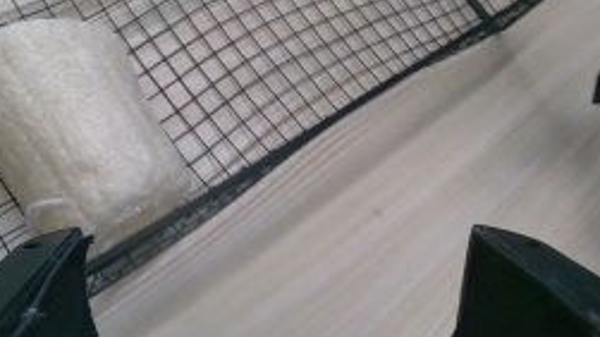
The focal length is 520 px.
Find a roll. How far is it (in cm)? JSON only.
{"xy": [70, 137], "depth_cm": 17.1}
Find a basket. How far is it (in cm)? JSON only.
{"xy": [340, 82], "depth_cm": 29.6}
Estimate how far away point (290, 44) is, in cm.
29.4
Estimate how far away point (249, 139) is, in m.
0.266
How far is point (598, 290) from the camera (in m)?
0.073
